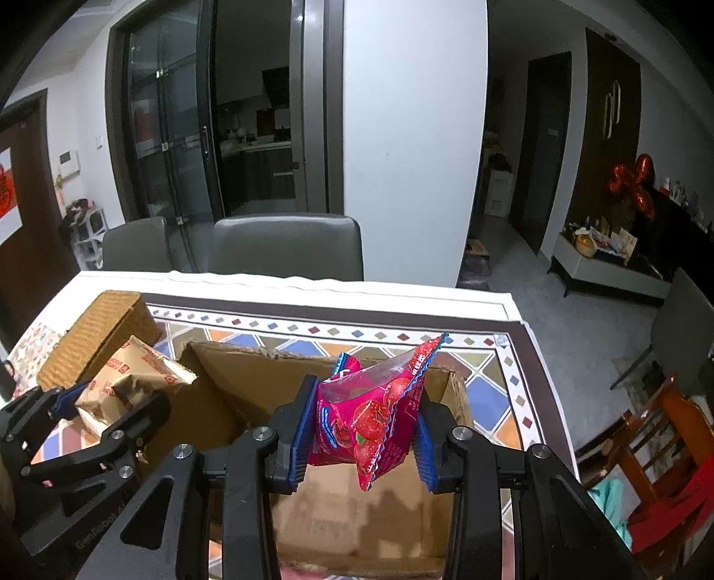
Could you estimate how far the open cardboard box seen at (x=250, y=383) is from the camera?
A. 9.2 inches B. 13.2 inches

A

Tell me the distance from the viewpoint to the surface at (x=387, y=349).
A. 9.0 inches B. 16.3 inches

B

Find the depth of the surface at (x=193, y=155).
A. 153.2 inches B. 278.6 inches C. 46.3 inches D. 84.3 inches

C

